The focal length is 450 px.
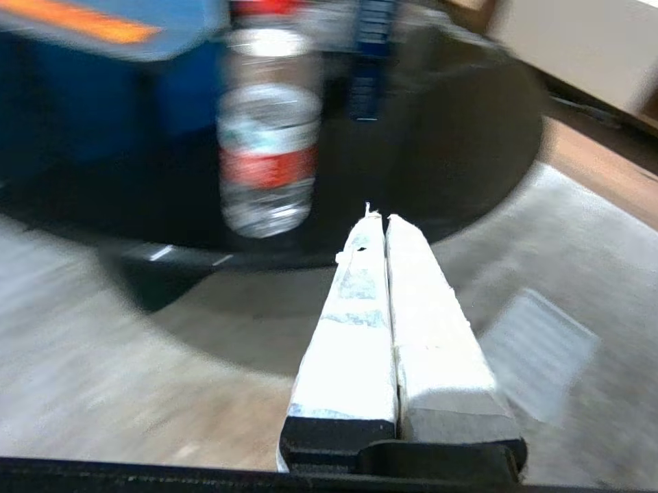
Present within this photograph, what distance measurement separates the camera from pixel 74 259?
0.909 m

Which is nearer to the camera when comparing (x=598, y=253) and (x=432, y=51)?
(x=432, y=51)

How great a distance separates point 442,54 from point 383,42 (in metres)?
0.142

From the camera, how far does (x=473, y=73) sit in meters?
0.742

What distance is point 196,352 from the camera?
31.83 inches

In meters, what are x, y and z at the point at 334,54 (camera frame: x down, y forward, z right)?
(-0.309, 0.718, 0.010)

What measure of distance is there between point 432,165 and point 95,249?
14.96 inches

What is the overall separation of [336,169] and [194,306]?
495mm

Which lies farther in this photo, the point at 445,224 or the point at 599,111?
the point at 599,111

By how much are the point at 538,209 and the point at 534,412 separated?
0.628 m

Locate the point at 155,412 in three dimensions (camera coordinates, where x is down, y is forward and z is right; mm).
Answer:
(272, 727, -282)

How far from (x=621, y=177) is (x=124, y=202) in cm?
152.2

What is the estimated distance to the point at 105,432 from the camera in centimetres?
69.7

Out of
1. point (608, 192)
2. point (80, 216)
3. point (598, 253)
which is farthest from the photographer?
point (608, 192)

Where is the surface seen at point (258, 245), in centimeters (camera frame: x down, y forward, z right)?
(-0.1, 41.7, -6.6)

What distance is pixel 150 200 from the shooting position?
0.443m

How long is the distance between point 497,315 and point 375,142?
0.568 meters

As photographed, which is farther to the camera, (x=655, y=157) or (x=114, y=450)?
(x=655, y=157)

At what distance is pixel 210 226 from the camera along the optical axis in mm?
427

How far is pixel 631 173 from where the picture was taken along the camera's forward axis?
1.435 metres

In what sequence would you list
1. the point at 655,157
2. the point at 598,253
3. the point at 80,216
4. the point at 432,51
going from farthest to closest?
the point at 655,157 → the point at 598,253 → the point at 432,51 → the point at 80,216

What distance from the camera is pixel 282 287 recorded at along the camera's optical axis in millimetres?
931

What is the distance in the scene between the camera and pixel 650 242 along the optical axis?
1.197m
